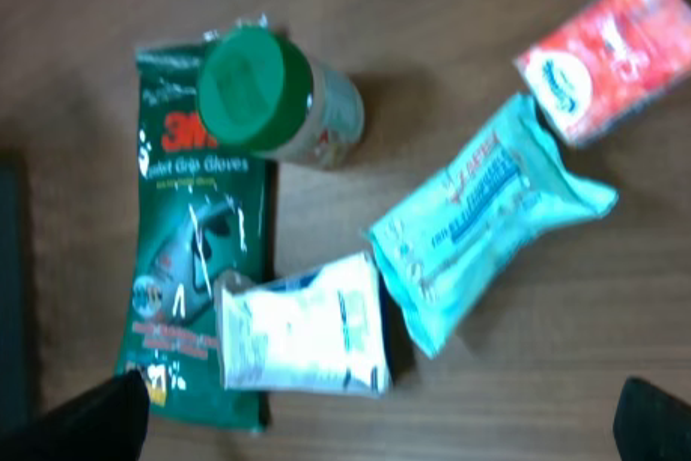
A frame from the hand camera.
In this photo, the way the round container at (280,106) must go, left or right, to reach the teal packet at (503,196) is right.
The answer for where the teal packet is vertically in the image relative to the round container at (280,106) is down.
